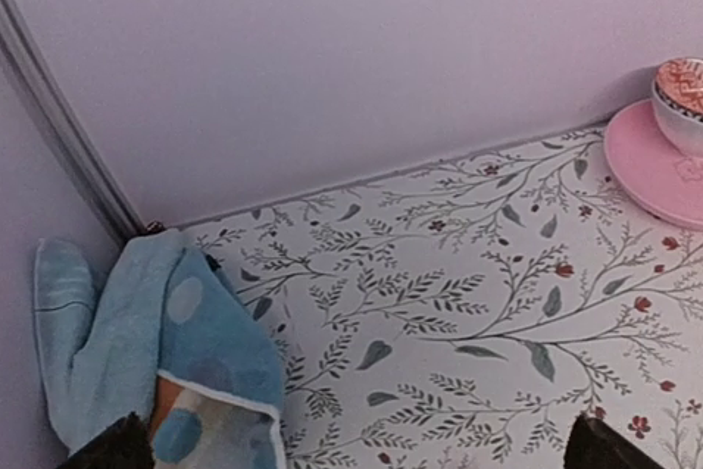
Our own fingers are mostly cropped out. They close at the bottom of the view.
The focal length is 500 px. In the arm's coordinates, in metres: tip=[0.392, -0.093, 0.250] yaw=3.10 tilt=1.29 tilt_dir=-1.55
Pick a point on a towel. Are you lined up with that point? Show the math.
Towel: pixel (166, 319)
Where the gripper would land, going straight down: below the picture
Gap right in the picture ≈ -0.211 m
Gap up in the picture ≈ 0.194 m
Picture right, in the arm's axes = (cos(yaw), sin(yaw)) = (cos(3.10), sin(3.10)) = (-0.999, 0.042)
Picture up, in the arm's axes = (-sin(yaw), cos(yaw)) = (-0.042, -0.999)
Move = gap right × picture right + gap up × picture up = -0.211 × (-0.999, 0.042) + 0.194 × (-0.042, -0.999) = (0.203, -0.203) m
Goal = tip + move = (0.392, -0.093) + (0.203, -0.203) = (0.595, -0.296) m
Distance to move = √(0.203² + (-0.203)²) = 0.287 m
Lined up (within 0.02 m)? 0.287 ≥ 0.02, so no
